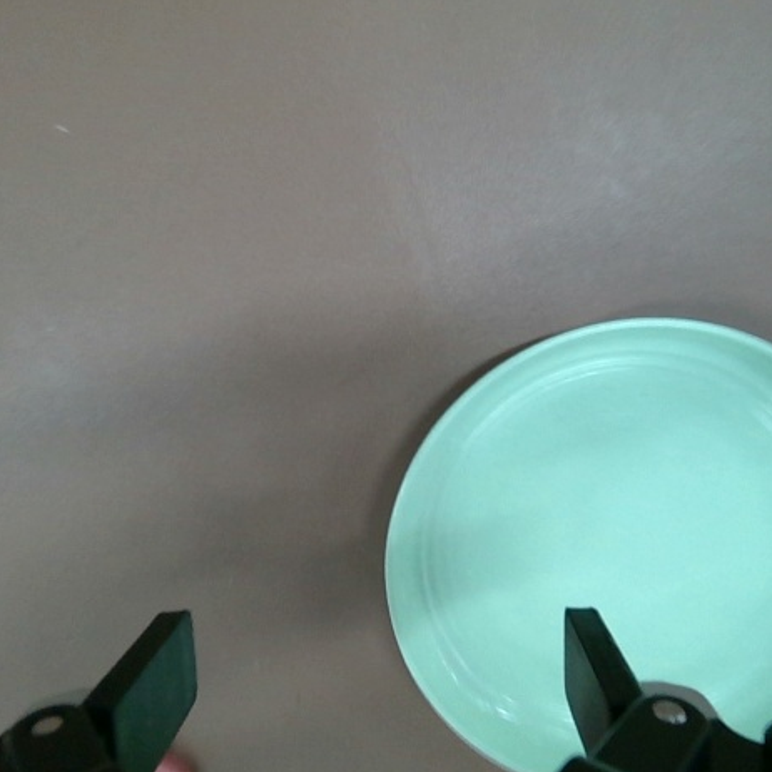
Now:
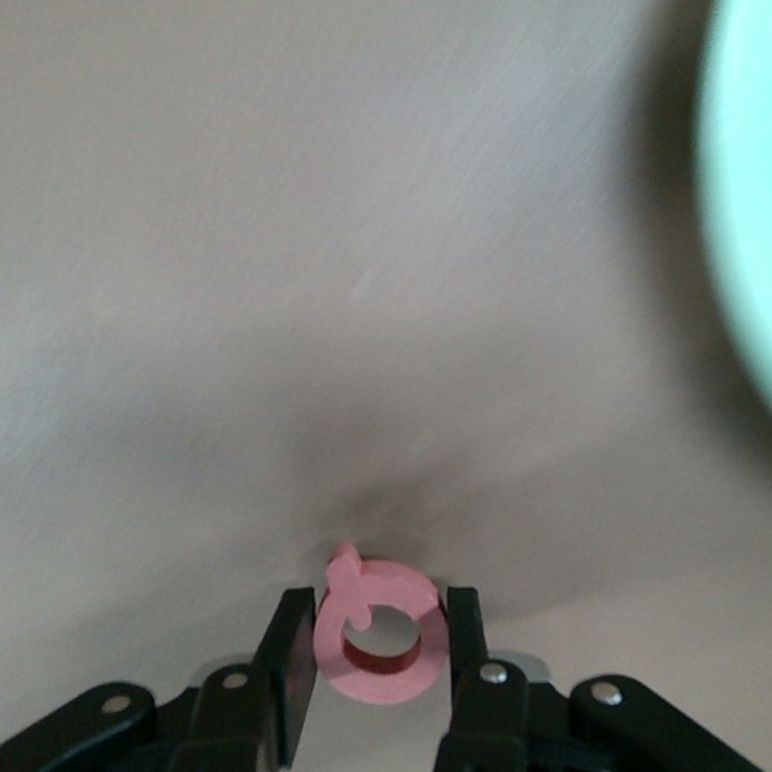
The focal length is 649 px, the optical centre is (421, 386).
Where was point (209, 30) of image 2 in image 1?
[160, 433]
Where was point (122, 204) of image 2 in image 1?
[106, 515]
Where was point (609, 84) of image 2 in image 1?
[376, 486]
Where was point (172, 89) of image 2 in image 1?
[138, 460]
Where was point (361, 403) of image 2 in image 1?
[229, 635]
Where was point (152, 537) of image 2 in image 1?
hidden
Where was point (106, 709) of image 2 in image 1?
on the gripper
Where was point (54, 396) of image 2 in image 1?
[60, 610]
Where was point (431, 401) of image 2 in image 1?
[268, 639]
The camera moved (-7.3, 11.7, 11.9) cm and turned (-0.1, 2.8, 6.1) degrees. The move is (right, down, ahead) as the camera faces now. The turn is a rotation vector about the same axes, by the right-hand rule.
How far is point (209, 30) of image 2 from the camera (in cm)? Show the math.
In image 1: (160, 433)
Lens distortion: small
Without the rotation = (160, 433) rotated by (0.1, -2.8, -6.1) degrees = (129, 463)
Parallax in y = 463 - 30 = 433 px
Pixels from centre = 463 - 386 = 77 px
Depth = (focal length * move down - pixels from centre * move ahead) / parallax = (649 * 11.7 - 77 * 11.9) / 433 = (7593.3 - 916.3) / 433 = 6677 / 433 = 15.4 cm
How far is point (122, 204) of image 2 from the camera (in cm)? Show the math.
In image 1: (106, 515)
Lens distortion: small
Without the rotation = (106, 515) rotated by (0.1, -2.8, -6.1) degrees = (82, 552)
Parallax in y = 552 - 204 = 348 px
Pixels from centre = 552 - 386 = 166 px
Depth = (focal length * move down - pixels from centre * move ahead) / parallax = (649 * 11.7 - 166 * 11.9) / 348 = (7593.3 - 1975.4) / 348 = 5617.9 / 348 = 16.1 cm
